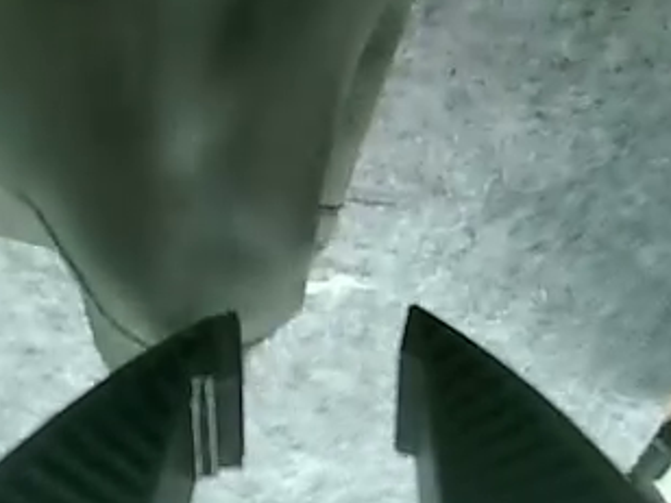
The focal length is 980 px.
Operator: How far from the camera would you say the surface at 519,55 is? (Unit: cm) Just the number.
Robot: 16.3
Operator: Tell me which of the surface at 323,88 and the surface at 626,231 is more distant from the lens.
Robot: surface at 626,231
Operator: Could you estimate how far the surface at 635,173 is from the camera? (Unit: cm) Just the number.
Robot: 18.3
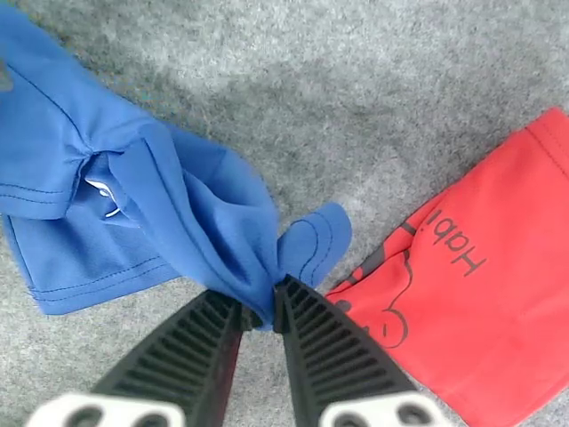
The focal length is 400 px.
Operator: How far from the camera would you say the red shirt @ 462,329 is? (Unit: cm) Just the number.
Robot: 25.5
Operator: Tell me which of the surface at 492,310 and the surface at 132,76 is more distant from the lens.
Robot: surface at 492,310
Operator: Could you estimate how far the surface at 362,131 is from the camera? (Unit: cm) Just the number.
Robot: 23.8
